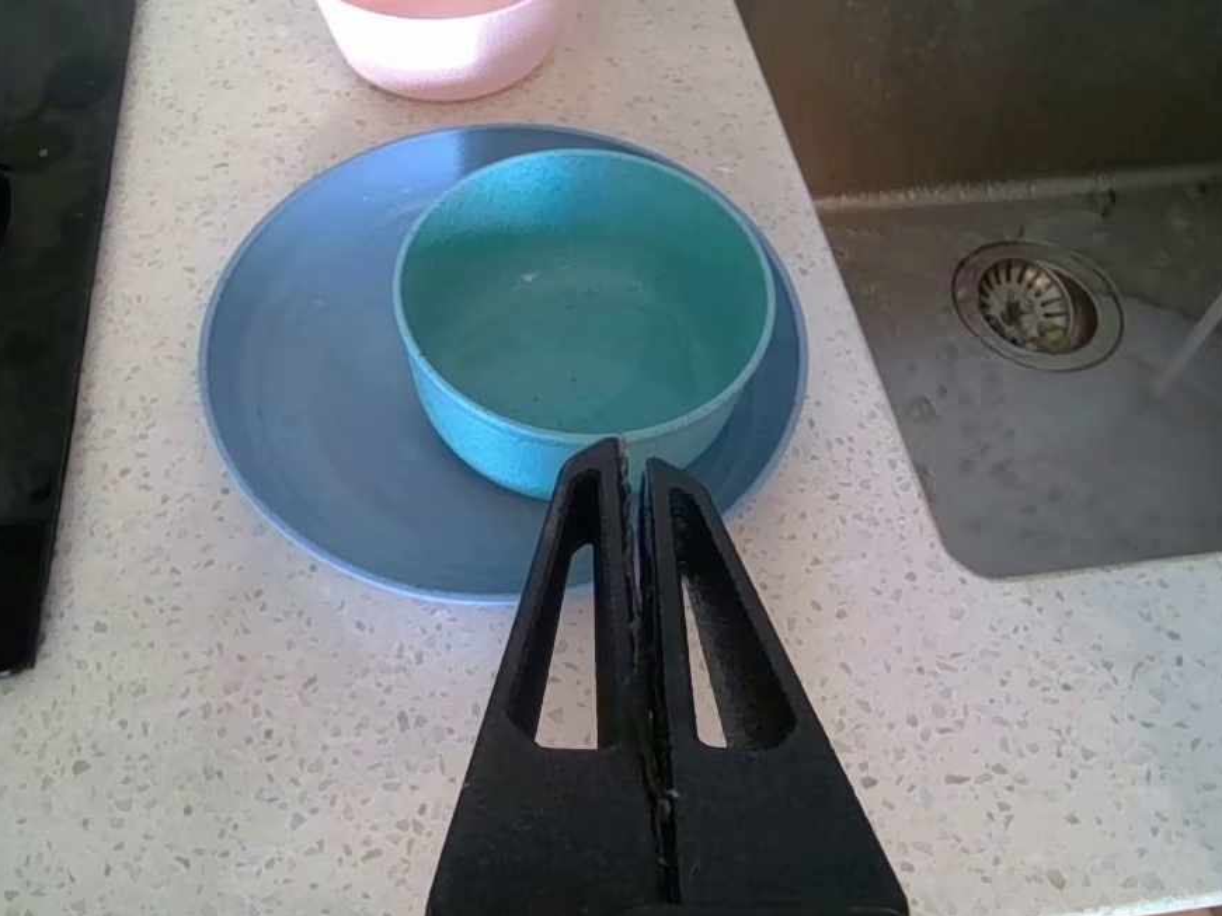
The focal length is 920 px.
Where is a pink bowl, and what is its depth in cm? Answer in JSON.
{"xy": [441, 51], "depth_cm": 37.2}
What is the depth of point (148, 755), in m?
0.250
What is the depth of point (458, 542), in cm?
27.3
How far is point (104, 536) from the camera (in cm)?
28.2
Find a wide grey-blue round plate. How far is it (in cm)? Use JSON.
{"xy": [341, 465], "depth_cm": 28.7}
